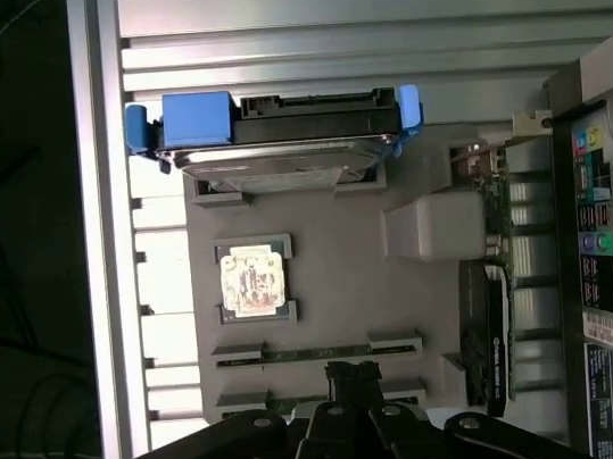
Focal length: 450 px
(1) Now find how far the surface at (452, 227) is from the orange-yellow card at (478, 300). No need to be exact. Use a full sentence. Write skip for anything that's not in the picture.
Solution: skip
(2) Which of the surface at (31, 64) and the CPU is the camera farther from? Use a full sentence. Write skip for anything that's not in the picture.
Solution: Ranking the surface at (31, 64) and the CPU by depth, the farther comes out as the surface at (31, 64).
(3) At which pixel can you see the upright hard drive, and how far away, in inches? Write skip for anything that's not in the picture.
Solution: (279, 152), 7 in
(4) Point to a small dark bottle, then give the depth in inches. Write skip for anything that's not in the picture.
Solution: skip
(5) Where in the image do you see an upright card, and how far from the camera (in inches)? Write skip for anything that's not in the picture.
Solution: (499, 341), 10 in
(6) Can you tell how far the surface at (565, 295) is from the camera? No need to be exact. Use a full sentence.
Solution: The scene depth at the surface at (565, 295) is 12 in.
